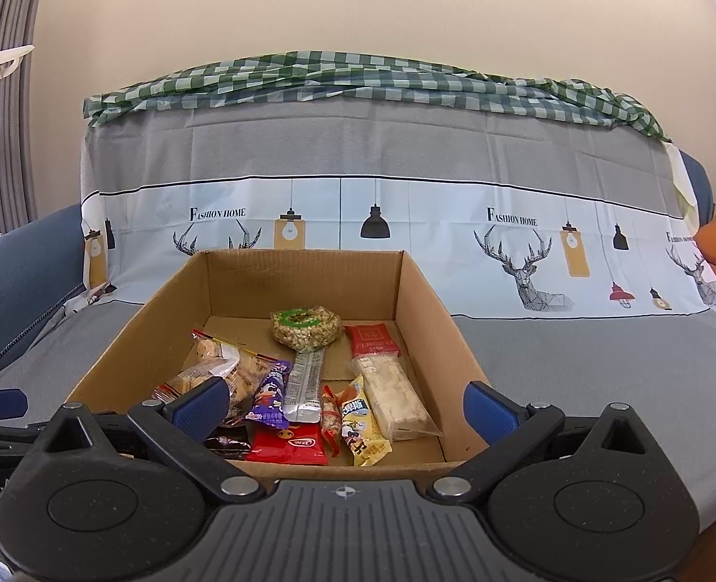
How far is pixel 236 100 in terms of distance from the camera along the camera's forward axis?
0.638m

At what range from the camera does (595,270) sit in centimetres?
67.9

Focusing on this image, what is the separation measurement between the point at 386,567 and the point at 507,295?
0.666 meters

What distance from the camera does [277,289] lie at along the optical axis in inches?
18.92

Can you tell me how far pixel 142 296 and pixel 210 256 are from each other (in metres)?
0.253

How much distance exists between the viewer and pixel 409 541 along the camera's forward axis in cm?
4.4

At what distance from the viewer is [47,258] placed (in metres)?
0.454

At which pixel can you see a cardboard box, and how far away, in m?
[446,321], 0.301 m

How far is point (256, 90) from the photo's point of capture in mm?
636

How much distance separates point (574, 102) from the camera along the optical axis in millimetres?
724

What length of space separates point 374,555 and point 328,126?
736 mm

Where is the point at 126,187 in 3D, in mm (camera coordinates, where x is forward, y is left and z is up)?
(646, 503, 230)

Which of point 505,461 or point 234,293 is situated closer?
point 505,461

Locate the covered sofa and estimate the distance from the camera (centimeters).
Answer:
[566,359], 45.7 centimeters

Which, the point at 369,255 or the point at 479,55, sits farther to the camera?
the point at 479,55

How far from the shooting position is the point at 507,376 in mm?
425

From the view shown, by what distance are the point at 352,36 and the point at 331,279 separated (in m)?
0.687

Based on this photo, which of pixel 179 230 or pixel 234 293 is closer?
pixel 234 293

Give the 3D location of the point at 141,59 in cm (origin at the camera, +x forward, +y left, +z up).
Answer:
(69.8, 58.5, 63.9)
